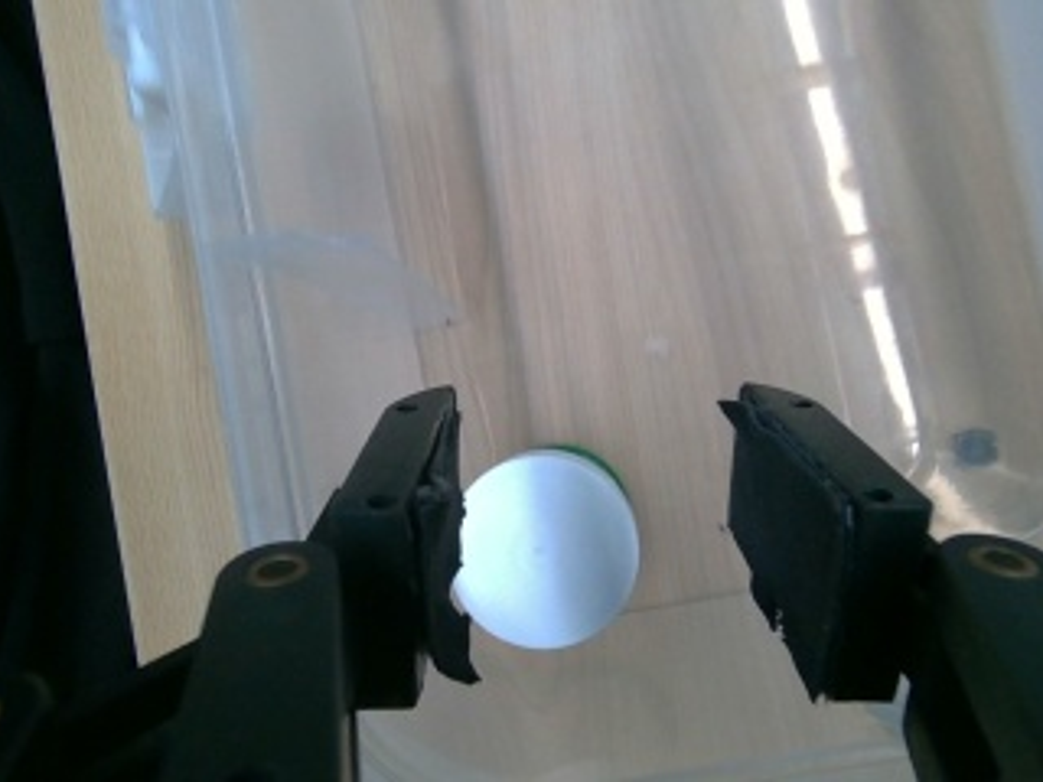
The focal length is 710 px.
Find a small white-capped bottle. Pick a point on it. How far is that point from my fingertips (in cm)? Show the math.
Where the fingertips would meet: at (595, 432), depth ≈ 11.2 cm
Small white-capped bottle: at (549, 549), depth ≈ 14.4 cm
Ahead = object depth − fingertip depth = 14.4 − 11.2 = 3.2 cm
Right of the fingertips ≈ -0.7 cm
Down from the fingertips ≈ 2.6 cm
Straight-line distance = √(ahead² + right² + down²) = √(3.2² + (-0.7)² + 2.6²) = 4.2 cm
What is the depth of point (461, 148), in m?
0.21
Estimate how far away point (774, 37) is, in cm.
20.2
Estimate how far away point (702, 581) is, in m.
0.20
